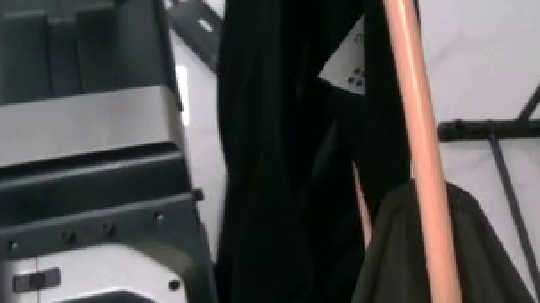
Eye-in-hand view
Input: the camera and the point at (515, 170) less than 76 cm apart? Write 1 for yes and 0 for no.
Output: 0
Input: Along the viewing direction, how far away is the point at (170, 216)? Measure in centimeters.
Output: 42.7 cm
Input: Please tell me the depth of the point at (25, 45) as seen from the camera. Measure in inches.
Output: 18.5 in
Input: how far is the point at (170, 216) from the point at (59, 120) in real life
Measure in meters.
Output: 0.099 m
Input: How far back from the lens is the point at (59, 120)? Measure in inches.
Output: 17.1 in
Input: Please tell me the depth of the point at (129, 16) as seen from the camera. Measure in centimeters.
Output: 48.9 cm
